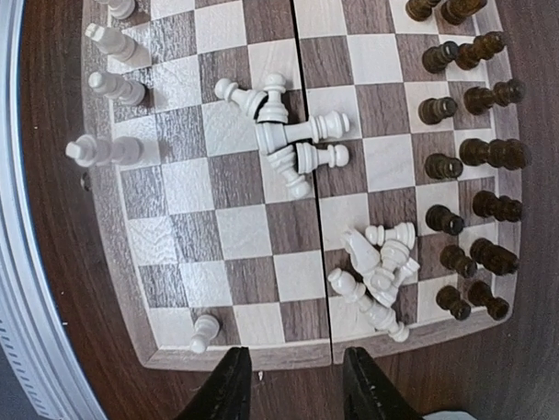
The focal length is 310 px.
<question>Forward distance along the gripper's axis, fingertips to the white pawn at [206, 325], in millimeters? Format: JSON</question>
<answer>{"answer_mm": 68}</answer>
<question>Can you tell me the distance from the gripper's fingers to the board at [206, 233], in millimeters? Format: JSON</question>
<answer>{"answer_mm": 105}</answer>
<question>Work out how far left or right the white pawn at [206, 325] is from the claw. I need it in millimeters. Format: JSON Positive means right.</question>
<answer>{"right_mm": -55}</answer>
